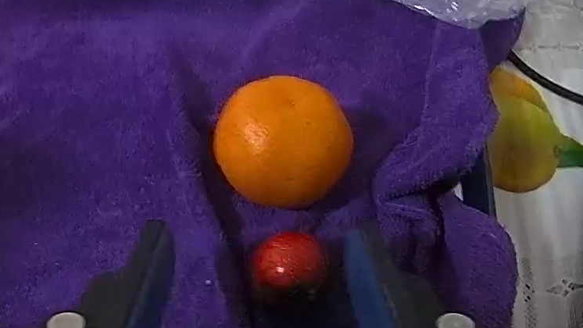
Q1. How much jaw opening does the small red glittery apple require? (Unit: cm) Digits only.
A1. 2.2

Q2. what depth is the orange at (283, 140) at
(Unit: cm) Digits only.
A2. 14.1

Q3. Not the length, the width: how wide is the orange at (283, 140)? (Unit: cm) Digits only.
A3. 4.2

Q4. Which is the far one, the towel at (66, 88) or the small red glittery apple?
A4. towel

